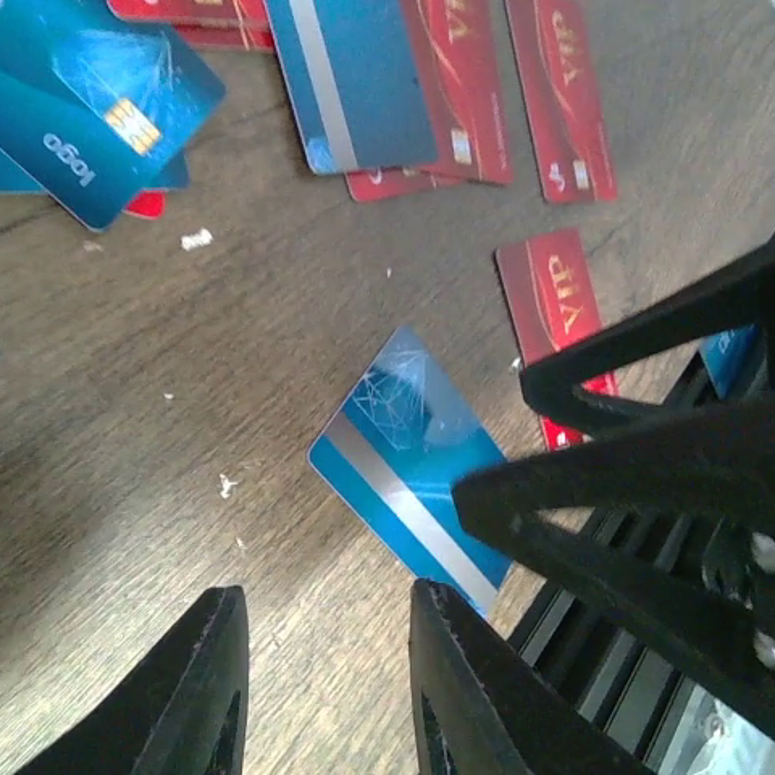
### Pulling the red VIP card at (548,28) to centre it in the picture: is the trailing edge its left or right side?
Right

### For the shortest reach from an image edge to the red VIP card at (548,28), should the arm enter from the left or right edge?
Right

